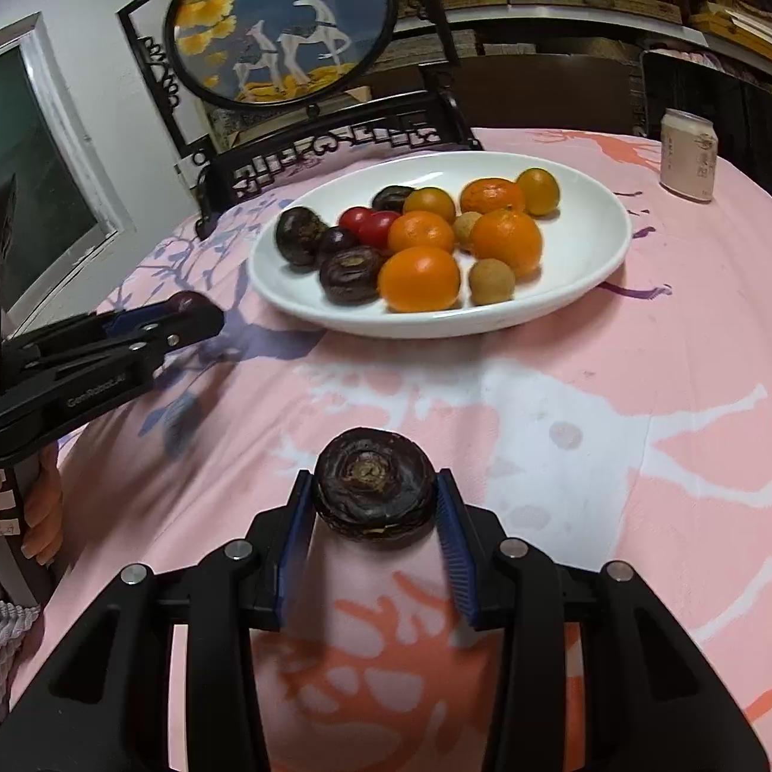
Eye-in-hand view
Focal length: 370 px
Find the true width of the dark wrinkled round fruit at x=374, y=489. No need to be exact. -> The dark wrinkled round fruit at x=374, y=489: about 38 millimetres.
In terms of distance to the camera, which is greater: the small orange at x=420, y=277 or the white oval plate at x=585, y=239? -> The white oval plate is the farther one.
